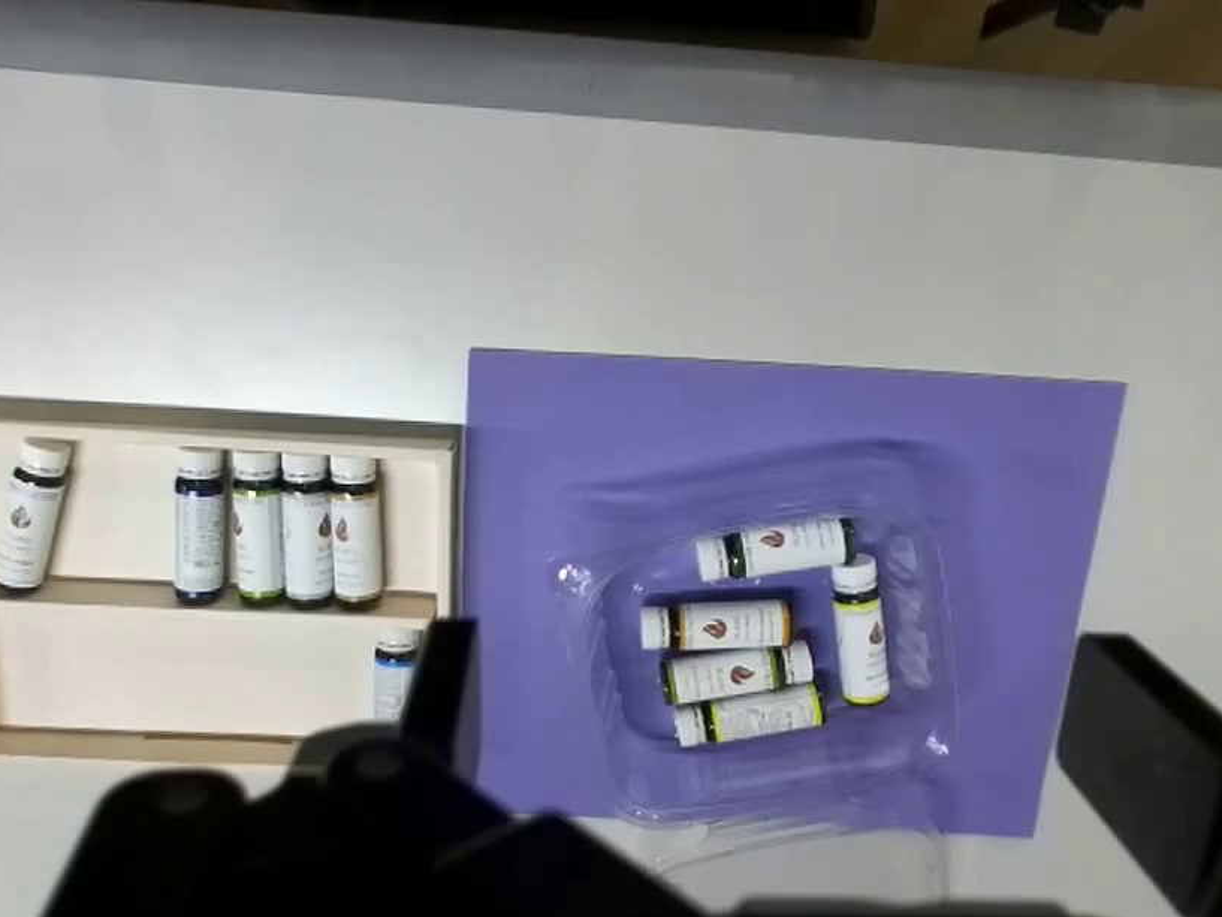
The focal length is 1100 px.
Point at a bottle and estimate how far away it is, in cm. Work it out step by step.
Pixel: (18, 566)
Edges: (12, 596), (47, 439)
Size in pixels = sqrt((47 - 12)**2 + (596 - 439)**2) = 161 px
True size ~ 8.4 cm
Depth = focal length * true size / size in pixels = 1100 * 8.4 / 161 = 57.4 cm
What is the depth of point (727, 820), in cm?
62.0
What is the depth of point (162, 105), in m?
0.503
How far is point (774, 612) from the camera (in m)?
0.559
